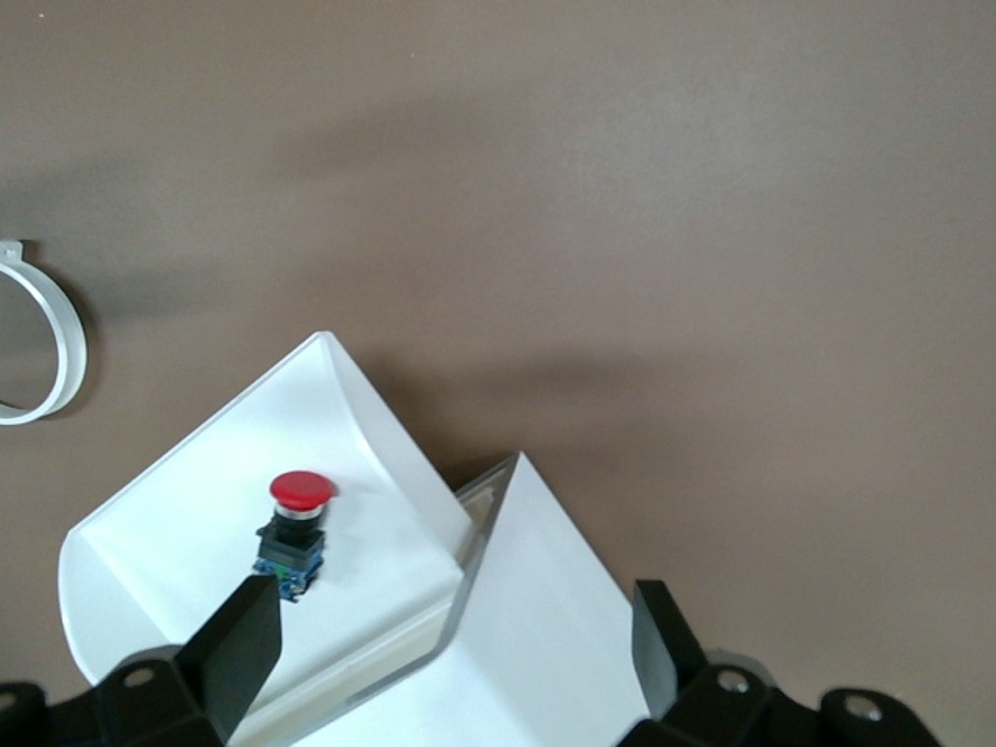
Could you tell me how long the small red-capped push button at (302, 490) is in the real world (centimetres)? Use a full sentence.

Based on the photo, the length of the small red-capped push button at (302, 490) is estimated at 4.0 centimetres.

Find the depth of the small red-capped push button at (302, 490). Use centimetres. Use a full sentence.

The camera is separated from the small red-capped push button at (302, 490) by 38.2 centimetres.

